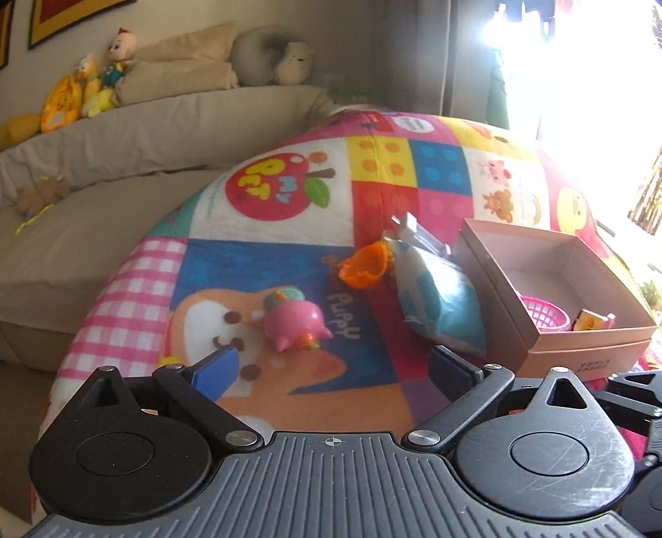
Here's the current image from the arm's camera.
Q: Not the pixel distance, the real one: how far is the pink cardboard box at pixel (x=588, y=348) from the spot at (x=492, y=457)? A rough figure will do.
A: 24 centimetres
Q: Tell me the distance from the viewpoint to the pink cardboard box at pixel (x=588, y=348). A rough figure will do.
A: 19 centimetres
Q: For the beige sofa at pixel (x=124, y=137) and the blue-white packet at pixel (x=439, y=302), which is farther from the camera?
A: the beige sofa
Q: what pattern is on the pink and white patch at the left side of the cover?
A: gingham checks
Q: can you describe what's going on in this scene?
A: a black gripper is facing a surface covered with a colourful, cartoon-printed cover, with a few items on it including a pink toy, an orange plastic thing, a blue and white packet and an open box. behind it there's a beige sofa with cushions and soft toys along the top. bright light is coming in from the right.
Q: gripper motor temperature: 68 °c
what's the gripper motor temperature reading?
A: the gripper motor is at 68 °c.
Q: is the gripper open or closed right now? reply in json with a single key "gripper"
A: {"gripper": "open"}
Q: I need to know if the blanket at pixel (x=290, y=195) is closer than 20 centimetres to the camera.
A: no
